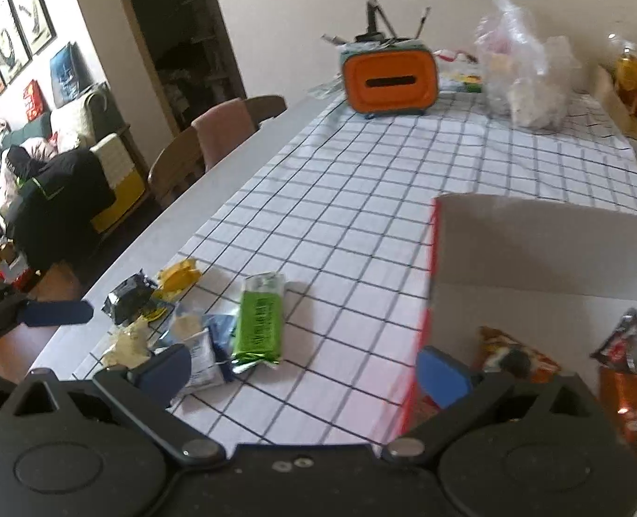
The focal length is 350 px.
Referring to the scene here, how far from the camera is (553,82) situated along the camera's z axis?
47.2 centimetres

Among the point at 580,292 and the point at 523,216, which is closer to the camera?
the point at 523,216

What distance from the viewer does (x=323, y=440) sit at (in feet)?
0.860

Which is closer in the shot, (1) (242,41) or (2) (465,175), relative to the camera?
(2) (465,175)

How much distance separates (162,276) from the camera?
1.288 ft

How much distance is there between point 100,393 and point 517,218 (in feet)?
1.041

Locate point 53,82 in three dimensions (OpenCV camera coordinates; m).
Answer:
(-1.780, -1.217, 1.612)

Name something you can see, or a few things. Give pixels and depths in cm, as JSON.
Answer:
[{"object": "checked cloth", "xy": [358, 211], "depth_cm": 46.8}]

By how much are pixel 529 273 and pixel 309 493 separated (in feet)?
1.110

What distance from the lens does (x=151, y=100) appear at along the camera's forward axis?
76.10 inches

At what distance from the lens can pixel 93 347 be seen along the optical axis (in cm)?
37.6

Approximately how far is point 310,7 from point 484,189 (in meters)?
0.907

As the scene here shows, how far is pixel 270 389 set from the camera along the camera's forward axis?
306mm

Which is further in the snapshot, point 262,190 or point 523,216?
point 262,190

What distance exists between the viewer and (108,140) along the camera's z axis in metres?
1.628

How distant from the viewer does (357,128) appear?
2.147 ft

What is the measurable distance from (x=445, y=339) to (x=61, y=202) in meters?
1.809

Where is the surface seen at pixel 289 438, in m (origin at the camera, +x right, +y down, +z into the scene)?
(-0.024, 0.153, 0.268)
